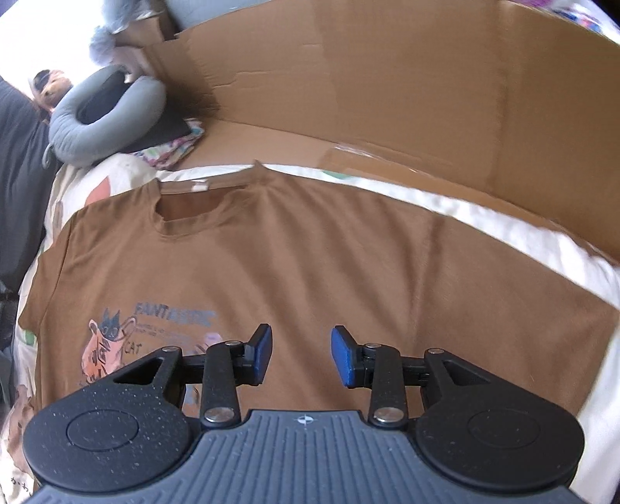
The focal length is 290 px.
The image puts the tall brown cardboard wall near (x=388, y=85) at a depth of 27.0cm.
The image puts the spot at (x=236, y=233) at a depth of 29.2cm.
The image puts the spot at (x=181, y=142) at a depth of 47.1cm.
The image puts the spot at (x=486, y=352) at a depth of 17.6cm.
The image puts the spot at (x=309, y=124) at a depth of 40.9cm.
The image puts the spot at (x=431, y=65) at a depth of 21.4cm.
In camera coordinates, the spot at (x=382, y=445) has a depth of 4.8cm.
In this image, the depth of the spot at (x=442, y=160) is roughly 29.8cm.
